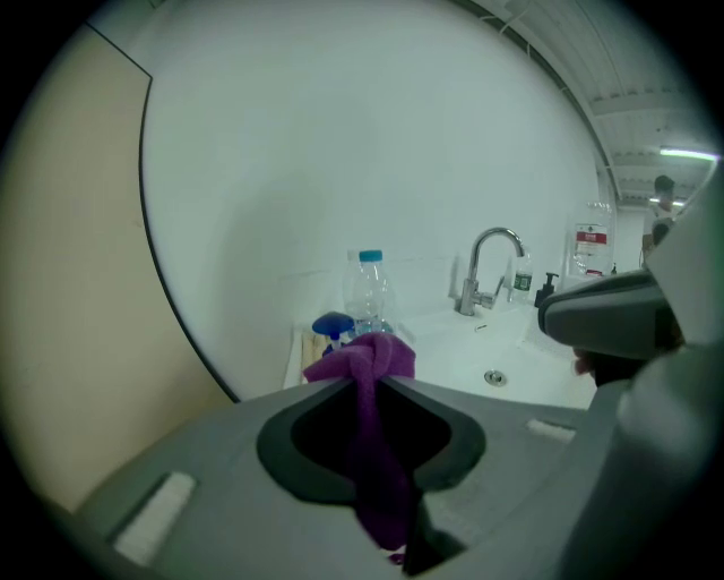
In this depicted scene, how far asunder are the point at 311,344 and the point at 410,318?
0.931ft

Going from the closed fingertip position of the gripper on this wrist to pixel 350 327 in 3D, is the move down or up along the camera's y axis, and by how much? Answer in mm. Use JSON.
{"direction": "up", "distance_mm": 21}

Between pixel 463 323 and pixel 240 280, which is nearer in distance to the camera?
pixel 240 280

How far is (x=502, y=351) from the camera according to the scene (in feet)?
1.552

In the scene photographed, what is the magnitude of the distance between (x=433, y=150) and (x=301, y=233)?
1.472 ft

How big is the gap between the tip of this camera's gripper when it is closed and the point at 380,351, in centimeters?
1.2

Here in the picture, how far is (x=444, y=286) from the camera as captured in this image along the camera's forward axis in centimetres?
51.2

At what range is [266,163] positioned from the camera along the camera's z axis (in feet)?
1.044

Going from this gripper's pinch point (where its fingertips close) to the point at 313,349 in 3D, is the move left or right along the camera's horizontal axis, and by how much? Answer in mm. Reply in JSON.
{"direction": "left", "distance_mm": 110}

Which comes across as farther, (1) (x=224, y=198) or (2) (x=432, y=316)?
(2) (x=432, y=316)

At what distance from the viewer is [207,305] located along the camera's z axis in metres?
0.362

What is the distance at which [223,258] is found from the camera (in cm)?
34.9

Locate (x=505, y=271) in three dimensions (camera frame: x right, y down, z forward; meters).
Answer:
(0.562, -0.078, 0.565)

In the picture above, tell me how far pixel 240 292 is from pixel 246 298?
0.021 m

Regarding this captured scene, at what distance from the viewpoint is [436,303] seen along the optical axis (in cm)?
51.7

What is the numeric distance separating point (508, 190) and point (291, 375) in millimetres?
899

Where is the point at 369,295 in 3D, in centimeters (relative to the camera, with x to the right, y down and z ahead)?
(0.7, 0.6, 23.4)

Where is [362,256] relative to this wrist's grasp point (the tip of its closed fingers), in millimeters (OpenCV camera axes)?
(-10, -99, 113)

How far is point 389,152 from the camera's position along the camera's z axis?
37.6cm

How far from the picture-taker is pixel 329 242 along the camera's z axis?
40.4 centimetres

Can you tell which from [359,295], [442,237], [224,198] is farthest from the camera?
[442,237]

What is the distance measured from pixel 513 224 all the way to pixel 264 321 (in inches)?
36.58

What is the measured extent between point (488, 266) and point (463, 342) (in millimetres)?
306

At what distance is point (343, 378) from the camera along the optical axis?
0.101m

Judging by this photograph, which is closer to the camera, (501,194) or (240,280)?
(240,280)

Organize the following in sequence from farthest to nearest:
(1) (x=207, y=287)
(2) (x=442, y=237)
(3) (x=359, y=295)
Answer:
(2) (x=442, y=237)
(1) (x=207, y=287)
(3) (x=359, y=295)

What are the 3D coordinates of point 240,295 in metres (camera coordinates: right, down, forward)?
(-0.315, 0.011, 0.380)
